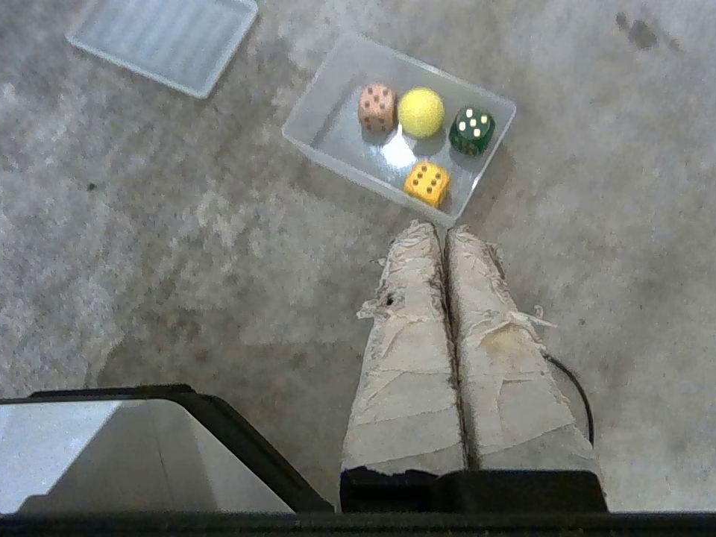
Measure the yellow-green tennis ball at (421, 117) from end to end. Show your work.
True span ~ 6.7 cm
Edges: (421, 87), (421, 138)
Span in pixels = 138 - 87 = 51 px
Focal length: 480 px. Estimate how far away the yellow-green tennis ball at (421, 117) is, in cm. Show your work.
Distance = focal length * true span / span in pixels = 480 * 6.7 / 51 = 63.1 cm
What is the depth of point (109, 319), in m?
0.677
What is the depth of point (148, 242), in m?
0.696
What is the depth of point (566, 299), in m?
0.641
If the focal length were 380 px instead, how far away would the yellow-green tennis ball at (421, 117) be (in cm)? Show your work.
Distance = focal length * true span / span in pixels = 380 * 6.7 / 51 = 49.9 cm
